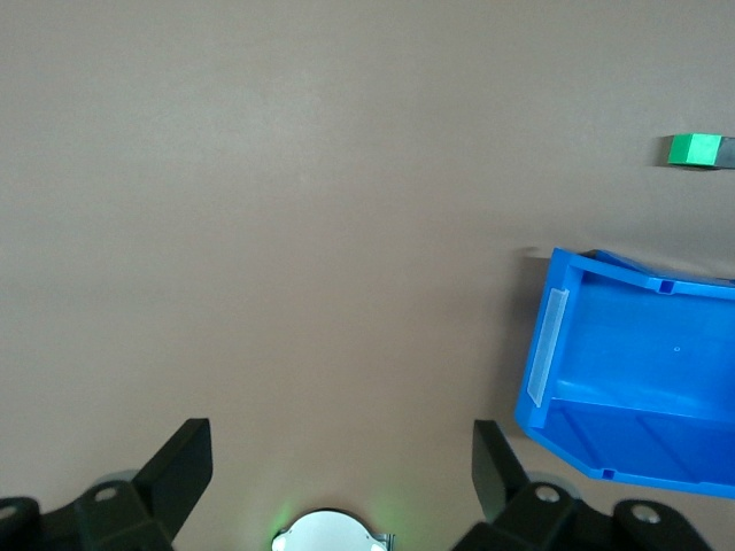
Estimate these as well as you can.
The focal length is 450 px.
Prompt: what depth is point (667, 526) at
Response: 9.2 cm

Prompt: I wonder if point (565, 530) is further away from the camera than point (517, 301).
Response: nope

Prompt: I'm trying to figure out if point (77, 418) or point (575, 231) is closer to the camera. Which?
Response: point (575, 231)

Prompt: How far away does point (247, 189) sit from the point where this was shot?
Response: 59.7 cm

